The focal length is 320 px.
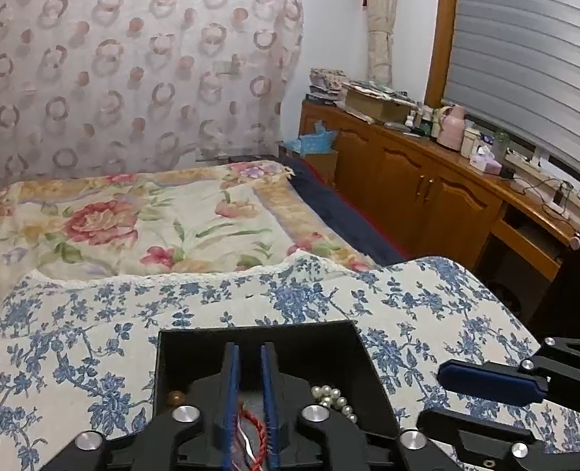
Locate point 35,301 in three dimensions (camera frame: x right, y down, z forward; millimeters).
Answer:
(-490, 115, 455)

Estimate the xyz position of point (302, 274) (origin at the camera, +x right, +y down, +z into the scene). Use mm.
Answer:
(28, 85, 678)

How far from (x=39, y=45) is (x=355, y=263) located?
6.370ft

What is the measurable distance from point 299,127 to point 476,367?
89.89 inches

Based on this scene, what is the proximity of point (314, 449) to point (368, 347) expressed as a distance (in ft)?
0.70

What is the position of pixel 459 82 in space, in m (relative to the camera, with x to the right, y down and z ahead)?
(1.046, -0.948, 1.551)

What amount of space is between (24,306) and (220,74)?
1757mm

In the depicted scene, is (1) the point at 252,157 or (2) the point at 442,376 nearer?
(2) the point at 442,376

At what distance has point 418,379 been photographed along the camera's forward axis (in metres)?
0.24

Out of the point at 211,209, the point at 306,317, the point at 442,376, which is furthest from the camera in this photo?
the point at 211,209

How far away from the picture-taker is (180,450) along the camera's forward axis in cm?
6.2

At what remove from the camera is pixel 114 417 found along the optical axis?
0.537 feet

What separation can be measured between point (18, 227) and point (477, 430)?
1.14m

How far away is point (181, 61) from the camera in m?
1.61

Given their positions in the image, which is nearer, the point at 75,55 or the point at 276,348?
the point at 276,348

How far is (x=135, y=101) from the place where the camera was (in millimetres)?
1592

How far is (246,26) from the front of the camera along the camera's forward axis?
1.66 metres

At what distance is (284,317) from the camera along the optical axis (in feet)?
0.92

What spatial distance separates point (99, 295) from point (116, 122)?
146.4cm

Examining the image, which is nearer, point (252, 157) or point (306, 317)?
point (306, 317)

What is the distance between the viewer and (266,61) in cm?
183.1

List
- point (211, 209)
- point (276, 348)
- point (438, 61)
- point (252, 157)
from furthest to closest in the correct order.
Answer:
point (252, 157)
point (438, 61)
point (211, 209)
point (276, 348)

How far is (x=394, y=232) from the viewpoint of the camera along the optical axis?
5.317 ft
